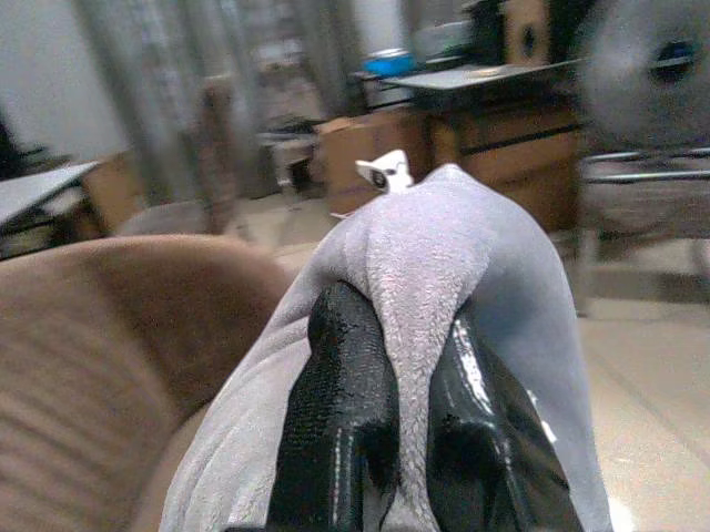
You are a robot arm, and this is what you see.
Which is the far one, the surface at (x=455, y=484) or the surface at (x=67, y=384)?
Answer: The surface at (x=67, y=384) is farther.
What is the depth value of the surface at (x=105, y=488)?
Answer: 59.4 cm from the camera.
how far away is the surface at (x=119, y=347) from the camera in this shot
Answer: Roughly 69.9 cm from the viewpoint.
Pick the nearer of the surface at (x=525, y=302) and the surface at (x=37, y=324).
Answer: Pretty sure it's the surface at (x=525, y=302).
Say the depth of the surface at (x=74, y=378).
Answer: 62.7 cm, roughly.
